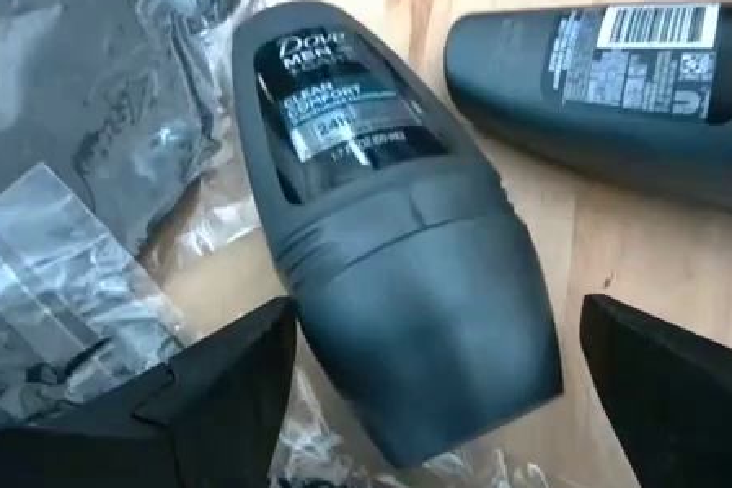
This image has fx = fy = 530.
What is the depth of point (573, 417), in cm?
11.6
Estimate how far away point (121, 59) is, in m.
0.134
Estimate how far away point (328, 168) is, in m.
0.097
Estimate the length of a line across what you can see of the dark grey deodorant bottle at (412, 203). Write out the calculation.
Actual span: about 4.5 cm
Endpoints: (276, 268), (491, 166)
Apparent span = sqrt((491 - 276)^2 + (268 - 166)^2) = 238 px
